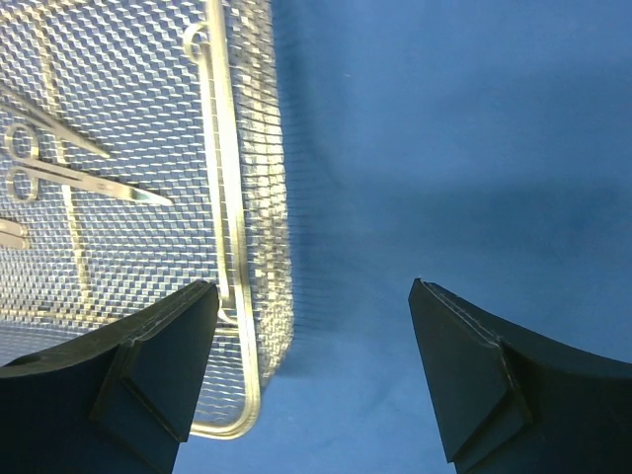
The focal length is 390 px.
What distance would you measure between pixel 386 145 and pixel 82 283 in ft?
0.787

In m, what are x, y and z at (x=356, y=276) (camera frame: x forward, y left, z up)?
(0.218, -0.024, -0.023)

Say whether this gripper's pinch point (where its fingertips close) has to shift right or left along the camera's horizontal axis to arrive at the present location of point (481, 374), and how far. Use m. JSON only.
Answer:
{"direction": "right", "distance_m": 0.041}

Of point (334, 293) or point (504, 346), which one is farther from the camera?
point (334, 293)

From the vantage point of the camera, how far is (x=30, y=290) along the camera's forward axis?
0.305 meters

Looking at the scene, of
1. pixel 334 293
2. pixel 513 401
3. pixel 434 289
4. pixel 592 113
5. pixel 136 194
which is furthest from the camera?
pixel 136 194

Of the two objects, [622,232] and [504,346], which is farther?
[622,232]

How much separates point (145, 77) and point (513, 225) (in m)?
0.228

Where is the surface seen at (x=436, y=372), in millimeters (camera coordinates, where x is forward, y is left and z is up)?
(119, -38, -42)

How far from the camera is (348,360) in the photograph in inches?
8.97

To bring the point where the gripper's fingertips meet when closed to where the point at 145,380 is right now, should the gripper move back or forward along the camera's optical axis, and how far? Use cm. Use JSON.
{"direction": "back", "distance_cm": 6.1}

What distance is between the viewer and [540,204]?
18.7 centimetres

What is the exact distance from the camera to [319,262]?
22.4cm

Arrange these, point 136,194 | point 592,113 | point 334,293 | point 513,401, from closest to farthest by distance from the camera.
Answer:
point 513,401 → point 592,113 → point 334,293 → point 136,194

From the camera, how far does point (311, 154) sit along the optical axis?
0.705 ft

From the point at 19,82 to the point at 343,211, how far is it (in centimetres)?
24.7

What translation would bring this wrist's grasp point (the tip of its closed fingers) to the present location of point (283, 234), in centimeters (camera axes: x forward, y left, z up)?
(7.1, 1.4, 1.9)

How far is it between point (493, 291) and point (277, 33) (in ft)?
0.582

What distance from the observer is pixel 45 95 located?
0.264 metres

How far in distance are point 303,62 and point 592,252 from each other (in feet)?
0.566

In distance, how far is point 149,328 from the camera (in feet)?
0.309

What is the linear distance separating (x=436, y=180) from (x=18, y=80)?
0.290m

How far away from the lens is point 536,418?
0.065 m

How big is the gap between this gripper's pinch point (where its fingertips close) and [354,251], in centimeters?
7.3

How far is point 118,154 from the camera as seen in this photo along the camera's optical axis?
253 millimetres

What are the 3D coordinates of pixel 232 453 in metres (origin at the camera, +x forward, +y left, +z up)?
(0.268, 0.057, -0.152)

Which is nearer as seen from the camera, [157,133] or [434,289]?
[434,289]
